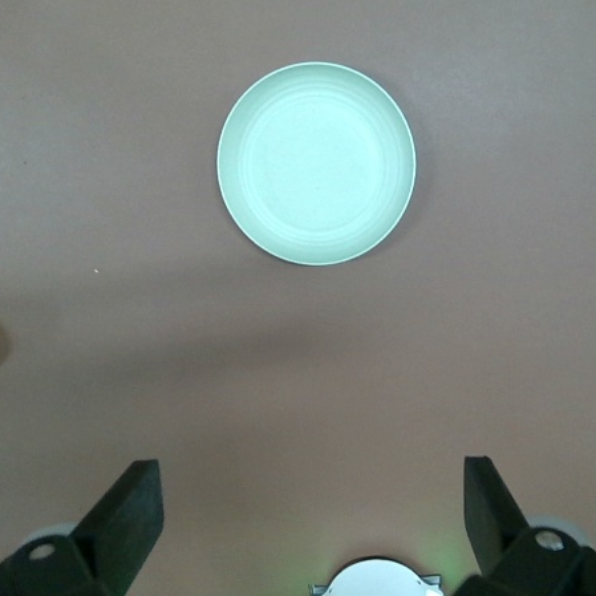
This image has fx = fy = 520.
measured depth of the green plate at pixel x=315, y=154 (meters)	0.60
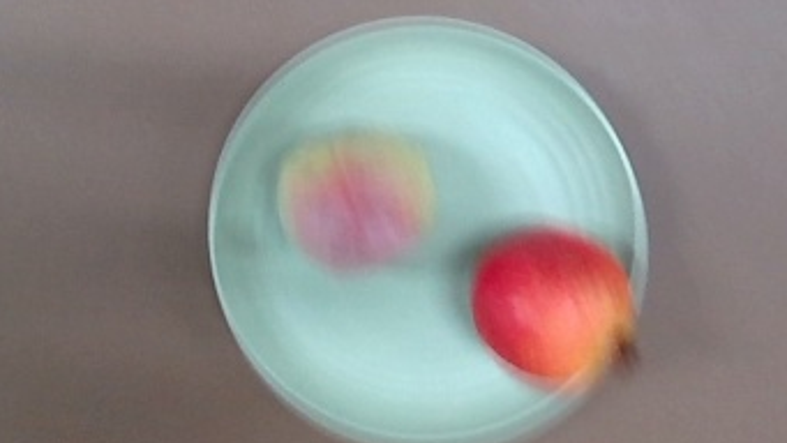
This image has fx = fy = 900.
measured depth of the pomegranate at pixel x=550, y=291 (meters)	0.42
